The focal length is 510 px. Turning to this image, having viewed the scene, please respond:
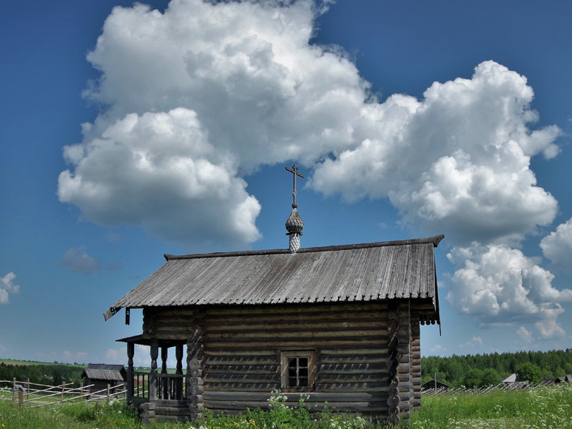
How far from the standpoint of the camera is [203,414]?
16.4 metres

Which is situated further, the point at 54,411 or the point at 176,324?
the point at 54,411

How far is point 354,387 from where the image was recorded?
15492mm

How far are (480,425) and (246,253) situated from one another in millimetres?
12743

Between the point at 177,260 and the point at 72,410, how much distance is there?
8.08 metres

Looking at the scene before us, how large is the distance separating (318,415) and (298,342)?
92.4 inches

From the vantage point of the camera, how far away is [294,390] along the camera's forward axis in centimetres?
1600

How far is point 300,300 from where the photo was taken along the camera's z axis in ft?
51.7

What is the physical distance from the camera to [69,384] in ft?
136

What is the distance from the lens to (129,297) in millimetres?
18767

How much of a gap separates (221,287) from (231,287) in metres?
0.40

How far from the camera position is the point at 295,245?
69.0 feet

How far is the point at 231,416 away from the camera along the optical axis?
633 inches

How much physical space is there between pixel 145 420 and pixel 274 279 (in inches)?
255

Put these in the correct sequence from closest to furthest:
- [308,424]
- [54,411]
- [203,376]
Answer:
[308,424] → [203,376] → [54,411]

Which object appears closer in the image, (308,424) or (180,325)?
(308,424)

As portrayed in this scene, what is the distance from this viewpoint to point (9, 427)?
1039 centimetres

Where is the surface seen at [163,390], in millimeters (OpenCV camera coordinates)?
(-4484, 6500, 18486)

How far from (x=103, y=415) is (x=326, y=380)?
8168 millimetres

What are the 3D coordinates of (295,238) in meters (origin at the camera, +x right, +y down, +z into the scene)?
(0.42, 1.08, 21.17)

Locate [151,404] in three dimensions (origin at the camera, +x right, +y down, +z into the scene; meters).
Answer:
(-4.64, 6.62, 17.44)

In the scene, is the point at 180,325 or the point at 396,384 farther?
the point at 180,325

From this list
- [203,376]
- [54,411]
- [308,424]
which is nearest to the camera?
[308,424]
